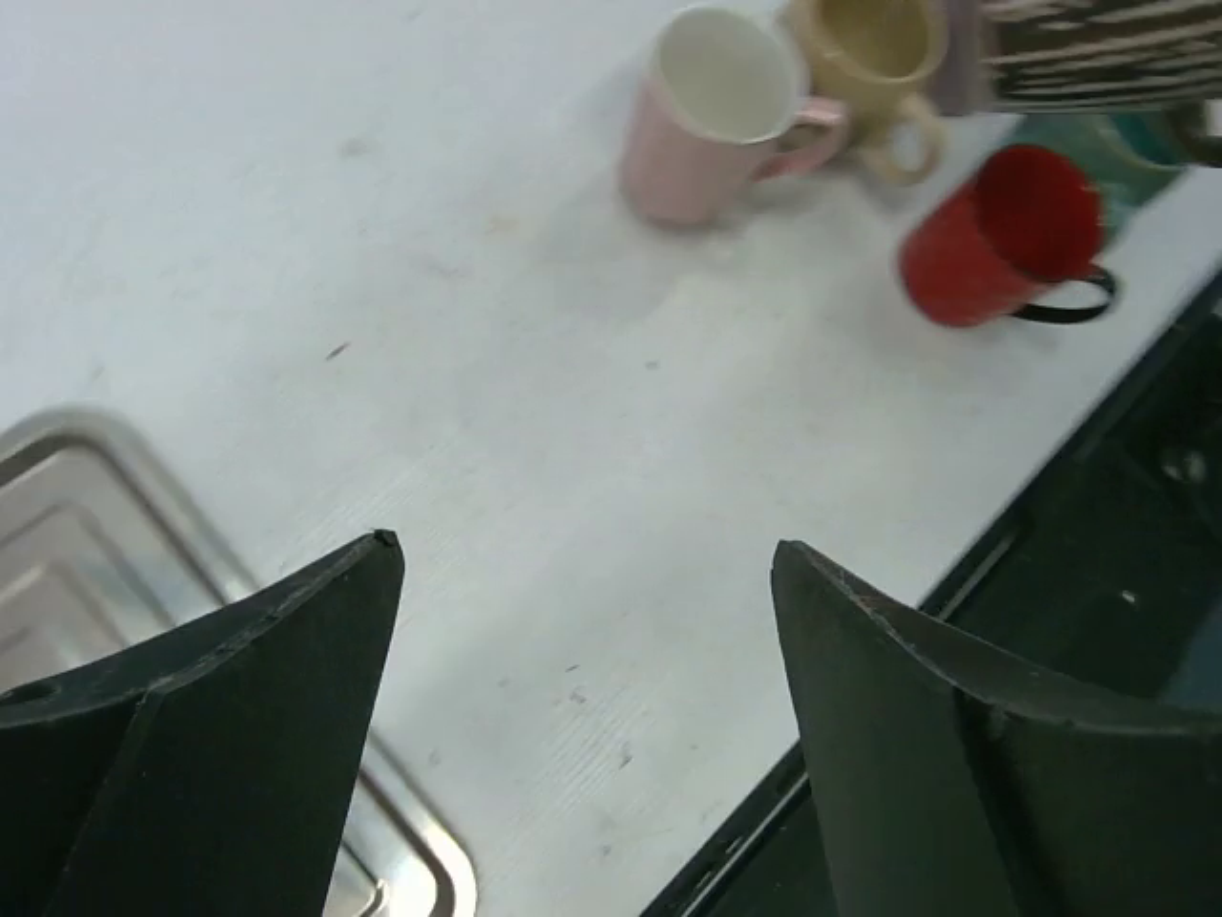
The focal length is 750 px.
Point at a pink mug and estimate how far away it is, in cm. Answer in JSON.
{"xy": [722, 90], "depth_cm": 41.7}
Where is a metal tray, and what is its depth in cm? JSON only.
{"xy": [111, 558], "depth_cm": 38.3}
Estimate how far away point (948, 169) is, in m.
0.53
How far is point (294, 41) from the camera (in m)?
0.46
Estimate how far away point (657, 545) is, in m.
0.44
